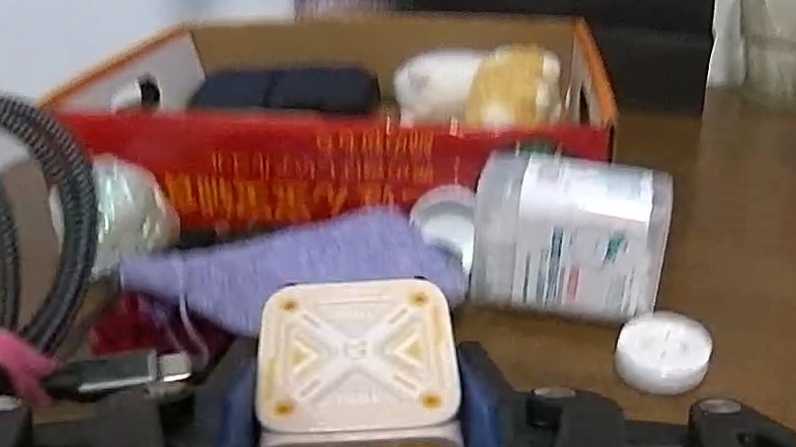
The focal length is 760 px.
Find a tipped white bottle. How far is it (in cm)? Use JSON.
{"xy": [561, 243], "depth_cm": 30.7}
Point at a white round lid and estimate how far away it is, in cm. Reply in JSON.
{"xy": [661, 351], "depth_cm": 28.5}
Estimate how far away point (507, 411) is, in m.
0.101
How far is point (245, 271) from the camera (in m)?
0.306
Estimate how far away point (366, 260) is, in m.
0.320
